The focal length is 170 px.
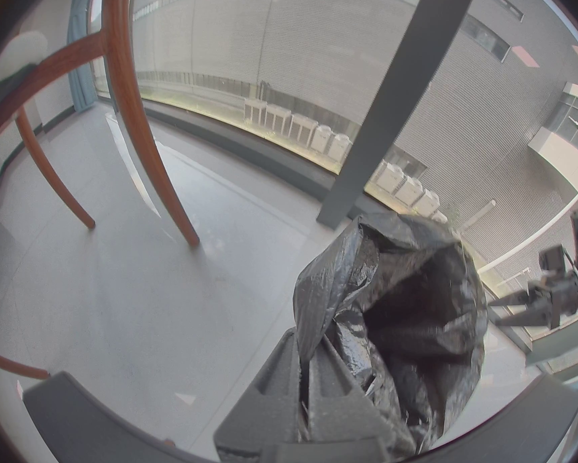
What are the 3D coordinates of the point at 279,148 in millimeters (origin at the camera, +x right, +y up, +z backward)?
(-34, 277, -554)

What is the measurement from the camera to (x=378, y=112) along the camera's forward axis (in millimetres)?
231

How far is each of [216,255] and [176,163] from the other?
0.38 m

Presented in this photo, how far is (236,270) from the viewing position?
358 millimetres

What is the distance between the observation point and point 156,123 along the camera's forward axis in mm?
652

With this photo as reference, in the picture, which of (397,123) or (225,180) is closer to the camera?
(397,123)

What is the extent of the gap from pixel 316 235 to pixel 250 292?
22.1 cm

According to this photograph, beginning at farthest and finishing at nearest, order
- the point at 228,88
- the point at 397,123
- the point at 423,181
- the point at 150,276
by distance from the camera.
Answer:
the point at 228,88 → the point at 423,181 → the point at 150,276 → the point at 397,123

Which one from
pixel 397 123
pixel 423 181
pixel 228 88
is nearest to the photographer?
pixel 397 123

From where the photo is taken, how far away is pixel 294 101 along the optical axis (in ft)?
1.45

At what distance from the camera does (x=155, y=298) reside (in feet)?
0.94

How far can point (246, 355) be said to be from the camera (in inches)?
10.60

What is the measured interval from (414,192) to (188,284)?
2.023 feet

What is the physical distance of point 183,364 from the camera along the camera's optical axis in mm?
234

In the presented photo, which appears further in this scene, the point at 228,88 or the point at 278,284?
the point at 228,88

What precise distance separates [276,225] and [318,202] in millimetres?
163

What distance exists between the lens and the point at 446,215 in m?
0.40

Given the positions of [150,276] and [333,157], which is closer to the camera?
[150,276]

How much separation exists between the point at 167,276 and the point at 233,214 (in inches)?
8.46

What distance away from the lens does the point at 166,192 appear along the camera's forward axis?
23.4cm

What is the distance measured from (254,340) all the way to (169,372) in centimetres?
17.4

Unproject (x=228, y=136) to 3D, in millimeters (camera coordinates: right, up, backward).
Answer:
(-211, 332, -554)

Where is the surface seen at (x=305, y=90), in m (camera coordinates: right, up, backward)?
(0.040, 0.388, -0.401)
